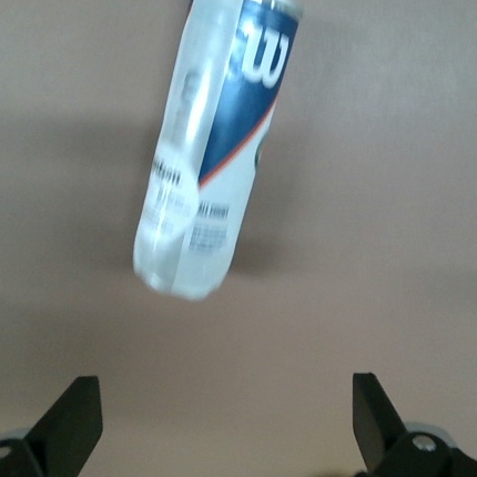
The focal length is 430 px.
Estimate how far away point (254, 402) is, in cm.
40.6
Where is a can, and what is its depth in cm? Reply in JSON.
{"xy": [242, 23], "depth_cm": 24.2}
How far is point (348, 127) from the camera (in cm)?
33.1
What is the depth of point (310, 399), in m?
0.402
